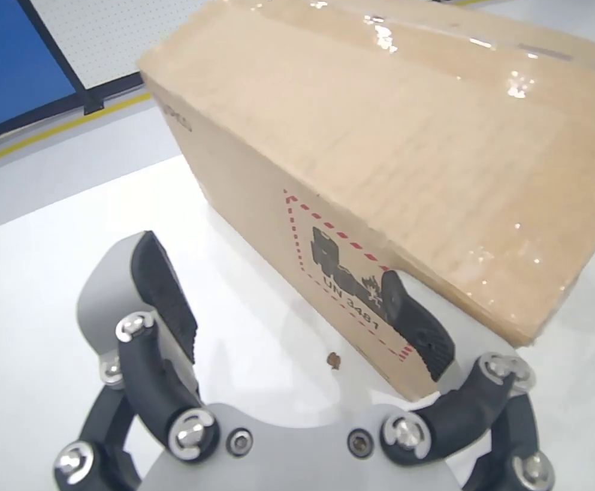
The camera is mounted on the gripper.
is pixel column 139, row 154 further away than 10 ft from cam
no
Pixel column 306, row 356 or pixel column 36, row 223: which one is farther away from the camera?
Pixel column 36, row 223, I'd say.
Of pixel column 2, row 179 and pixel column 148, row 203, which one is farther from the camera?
Pixel column 2, row 179 is further away.
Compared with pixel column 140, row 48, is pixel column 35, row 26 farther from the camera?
no
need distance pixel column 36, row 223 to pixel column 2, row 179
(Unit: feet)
It's about 6.0 ft.
